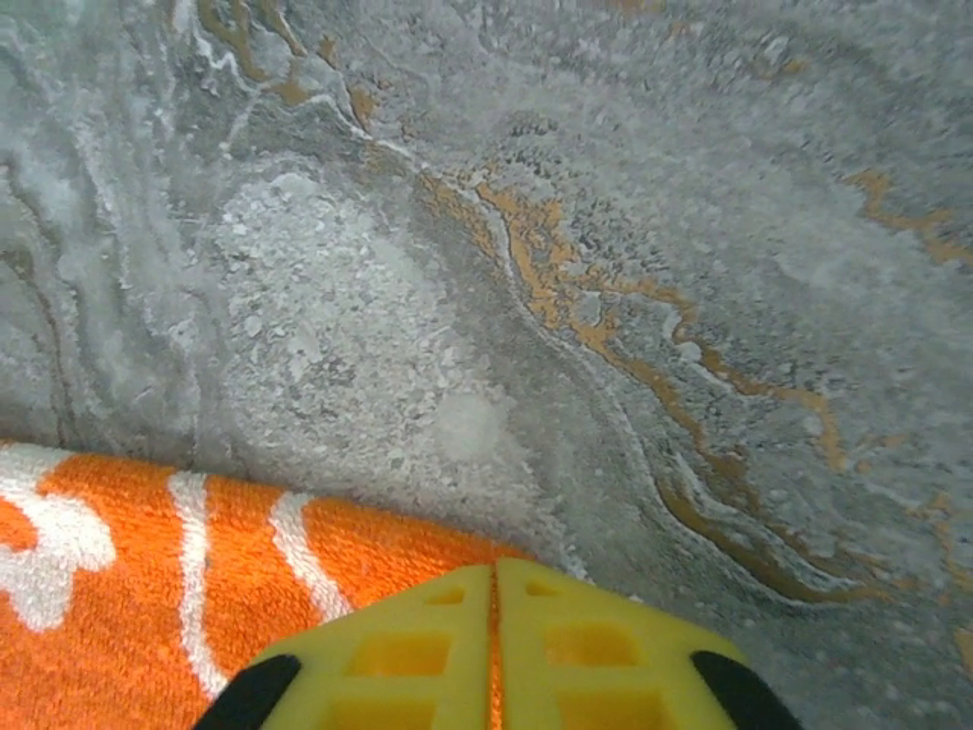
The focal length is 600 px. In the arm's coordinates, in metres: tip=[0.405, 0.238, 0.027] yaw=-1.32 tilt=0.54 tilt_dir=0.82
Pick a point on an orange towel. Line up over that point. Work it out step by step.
Orange towel: at (137, 592)
Going straight down, the gripper lands at: (511, 571)
Offset right in the image ~ -0.079 m
Offset up in the image ~ -0.010 m
Image right, in the arm's axes = (cos(yaw), sin(yaw)) = (cos(-1.32), sin(-1.32)) = (0.248, -0.969)
Image up, in the arm's axes = (-sin(yaw), cos(yaw)) = (0.969, 0.248)
Move = offset right * image right + offset up * image up = -0.079 * (0.248, -0.969) + (-0.010) * (0.969, 0.248) = (-0.029, 0.074) m
Target = tip + move = (0.405, 0.238) + (-0.029, 0.074) = (0.376, 0.312) m
Distance to move = sqrt((-0.029)**2 + 0.074**2) = 0.079 m
Lined up to begin with (within 0.02 m)? 0.079 >= 0.02, so no
